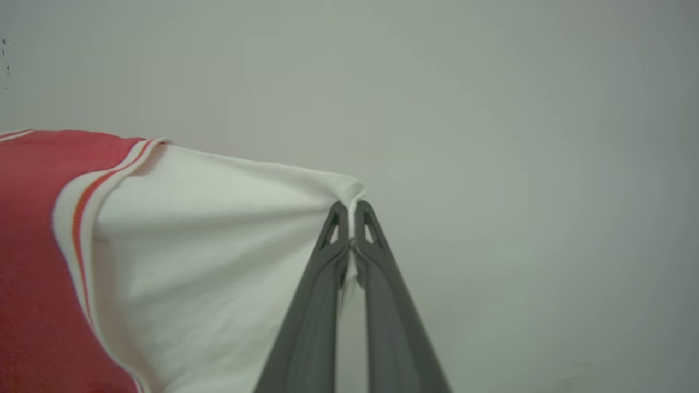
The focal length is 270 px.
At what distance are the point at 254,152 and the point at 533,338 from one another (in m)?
0.421

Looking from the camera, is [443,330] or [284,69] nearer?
[284,69]

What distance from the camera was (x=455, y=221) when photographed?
30.6 cm

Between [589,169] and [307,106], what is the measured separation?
13.15 inches

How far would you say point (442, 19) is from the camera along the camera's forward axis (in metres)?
0.265

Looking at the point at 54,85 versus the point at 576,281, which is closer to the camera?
the point at 54,85

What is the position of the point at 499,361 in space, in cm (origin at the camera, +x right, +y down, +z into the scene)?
(20.2, 22.3, 34.5)

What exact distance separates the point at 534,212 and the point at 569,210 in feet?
0.152

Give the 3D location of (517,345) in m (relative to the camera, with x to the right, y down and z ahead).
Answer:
(0.223, 0.201, 0.343)

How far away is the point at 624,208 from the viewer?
0.318m

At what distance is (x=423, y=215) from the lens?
0.302 metres

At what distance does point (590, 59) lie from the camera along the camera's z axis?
304 mm

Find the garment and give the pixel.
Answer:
(33,262)

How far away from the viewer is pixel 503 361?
346mm

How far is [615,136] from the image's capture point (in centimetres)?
30.4

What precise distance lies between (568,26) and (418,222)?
0.943 feet

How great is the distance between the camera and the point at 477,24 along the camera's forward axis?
270 millimetres
